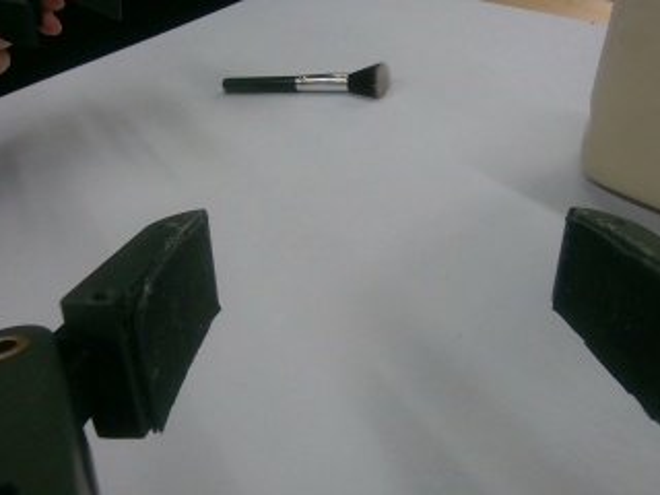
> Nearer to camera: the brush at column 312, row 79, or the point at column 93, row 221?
The point at column 93, row 221.
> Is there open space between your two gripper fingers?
Yes, they're apart.
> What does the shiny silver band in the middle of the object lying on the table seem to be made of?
It seems to be made of polished metal.
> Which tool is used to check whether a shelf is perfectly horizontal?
A spirit level
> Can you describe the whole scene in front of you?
I see a pale, mostly empty surface with a dark-handled brush lying near the far side and part of a beige object at the right edge. Two dark gripper fingers reach in from the left and right, held wide apart. Some fingertips show in the dark area at the top left corner.
